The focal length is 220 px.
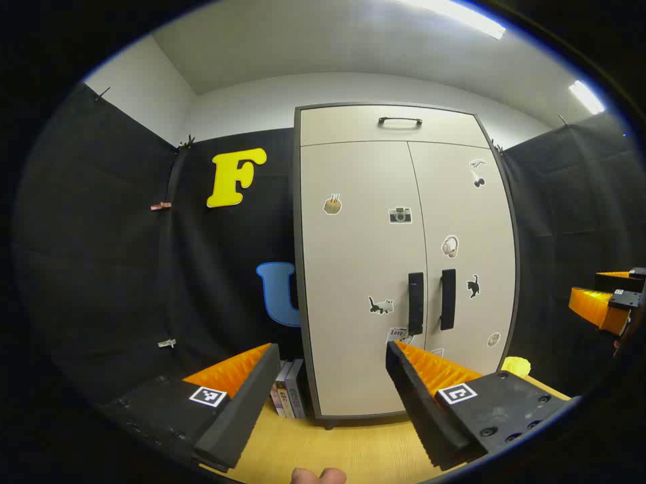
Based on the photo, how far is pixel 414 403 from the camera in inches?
2.66

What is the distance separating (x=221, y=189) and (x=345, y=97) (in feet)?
2.796

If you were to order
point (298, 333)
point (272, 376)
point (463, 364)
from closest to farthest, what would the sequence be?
point (272, 376) → point (463, 364) → point (298, 333)

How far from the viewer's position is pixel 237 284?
840 mm

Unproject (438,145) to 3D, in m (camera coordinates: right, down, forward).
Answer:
(0.277, -0.271, 0.429)

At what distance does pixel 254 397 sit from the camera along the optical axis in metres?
0.080

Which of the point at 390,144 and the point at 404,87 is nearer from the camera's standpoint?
the point at 390,144

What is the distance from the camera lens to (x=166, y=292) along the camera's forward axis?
2.392 ft

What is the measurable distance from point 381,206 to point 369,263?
0.135m

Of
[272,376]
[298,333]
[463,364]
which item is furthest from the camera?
[298,333]

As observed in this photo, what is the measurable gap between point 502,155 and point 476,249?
79.5 centimetres

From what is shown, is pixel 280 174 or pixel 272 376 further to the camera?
pixel 280 174

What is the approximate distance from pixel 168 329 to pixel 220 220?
0.602 meters

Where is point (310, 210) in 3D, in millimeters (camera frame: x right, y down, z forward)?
(-26, -75, 446)

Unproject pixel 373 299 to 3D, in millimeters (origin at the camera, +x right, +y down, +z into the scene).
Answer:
(102, 133, 422)

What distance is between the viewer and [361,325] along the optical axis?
421 mm

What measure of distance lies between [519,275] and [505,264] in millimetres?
62

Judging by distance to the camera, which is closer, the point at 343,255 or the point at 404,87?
the point at 343,255

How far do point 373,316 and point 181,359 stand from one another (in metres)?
0.916

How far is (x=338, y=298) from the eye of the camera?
0.429 metres

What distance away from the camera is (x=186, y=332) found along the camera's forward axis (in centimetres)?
74.8

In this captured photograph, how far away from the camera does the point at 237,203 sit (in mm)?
861

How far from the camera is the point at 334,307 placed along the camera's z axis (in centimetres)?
42.9
